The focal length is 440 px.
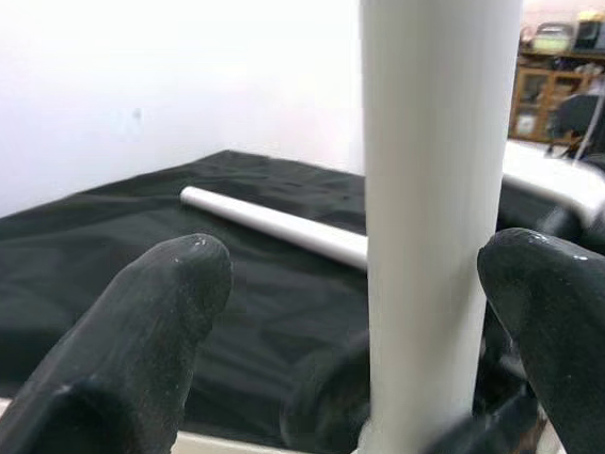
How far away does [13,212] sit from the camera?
0.580m

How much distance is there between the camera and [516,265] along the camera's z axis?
0.083 metres

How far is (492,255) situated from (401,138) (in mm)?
31

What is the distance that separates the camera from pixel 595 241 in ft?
0.442

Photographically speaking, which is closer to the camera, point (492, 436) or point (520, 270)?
point (520, 270)

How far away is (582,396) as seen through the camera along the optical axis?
0.212 feet

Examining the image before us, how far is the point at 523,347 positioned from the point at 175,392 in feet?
0.203

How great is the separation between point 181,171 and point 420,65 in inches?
28.80

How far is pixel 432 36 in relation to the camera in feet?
0.267

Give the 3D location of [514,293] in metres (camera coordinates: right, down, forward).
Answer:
(0.041, 0.013, 0.083)

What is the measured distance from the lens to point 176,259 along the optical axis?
81 mm

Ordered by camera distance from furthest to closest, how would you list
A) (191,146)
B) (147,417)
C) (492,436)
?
(191,146)
(492,436)
(147,417)

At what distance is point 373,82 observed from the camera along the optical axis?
92 millimetres

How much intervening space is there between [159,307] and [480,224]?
0.070m

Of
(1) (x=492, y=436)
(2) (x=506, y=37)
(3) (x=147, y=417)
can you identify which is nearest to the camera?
(3) (x=147, y=417)

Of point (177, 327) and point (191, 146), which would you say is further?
point (191, 146)

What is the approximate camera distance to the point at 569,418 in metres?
0.068

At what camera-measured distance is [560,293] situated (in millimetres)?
70

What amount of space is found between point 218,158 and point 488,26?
2.574ft

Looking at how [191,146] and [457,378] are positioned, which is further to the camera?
[191,146]

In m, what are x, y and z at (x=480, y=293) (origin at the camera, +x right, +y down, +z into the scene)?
(0.043, 0.016, 0.104)

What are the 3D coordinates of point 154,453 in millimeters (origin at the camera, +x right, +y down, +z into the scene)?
(-22, 33, 65)
